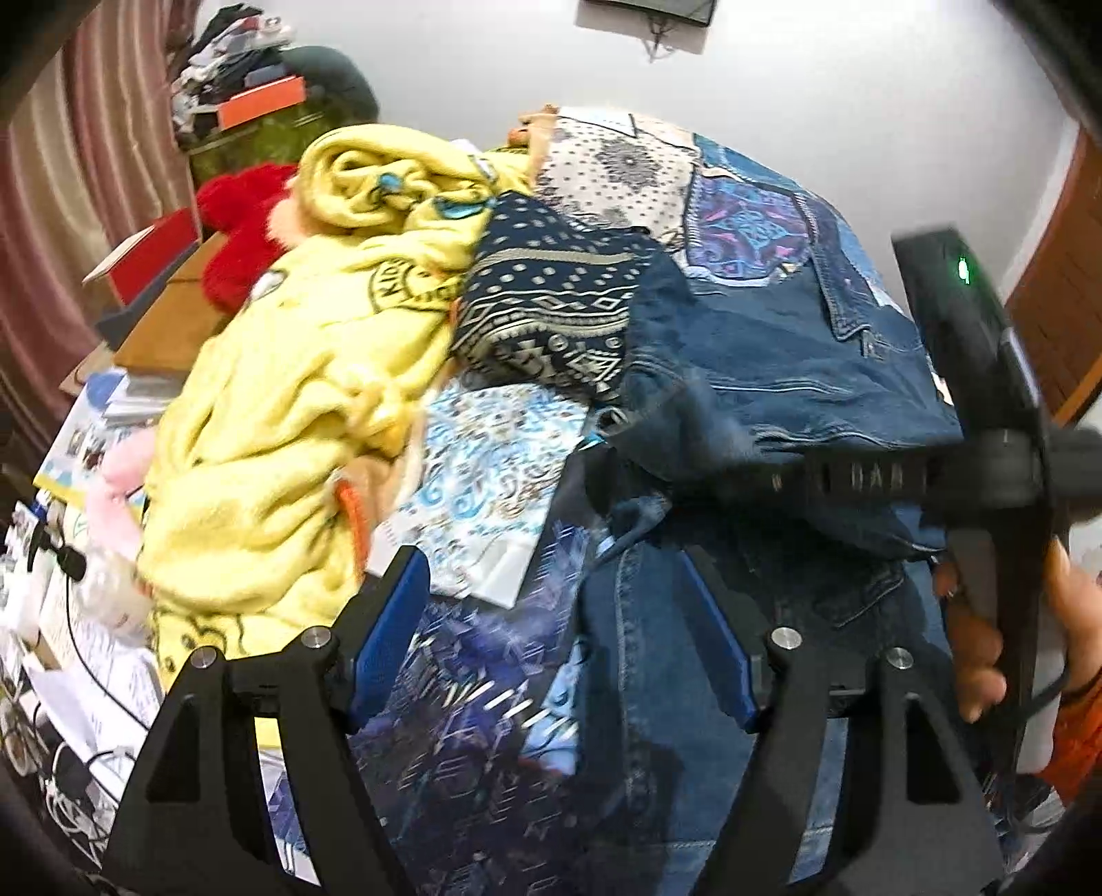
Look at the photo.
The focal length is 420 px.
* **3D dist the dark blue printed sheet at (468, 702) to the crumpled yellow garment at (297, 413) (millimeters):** 196
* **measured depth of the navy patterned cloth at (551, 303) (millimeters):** 295
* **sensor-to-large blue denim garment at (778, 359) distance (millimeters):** 283
